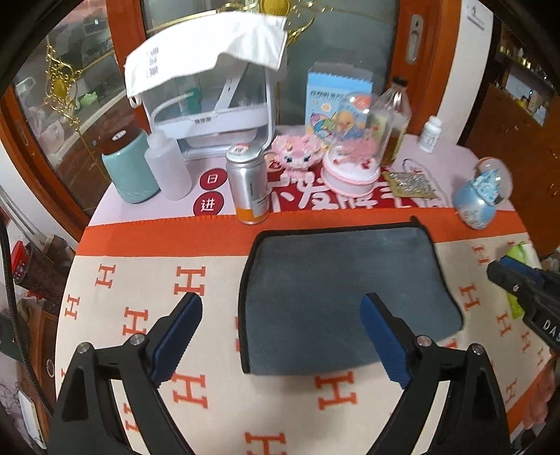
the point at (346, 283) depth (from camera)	10 inches.
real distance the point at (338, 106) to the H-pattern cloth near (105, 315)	21 inches.
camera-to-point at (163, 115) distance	13 inches.
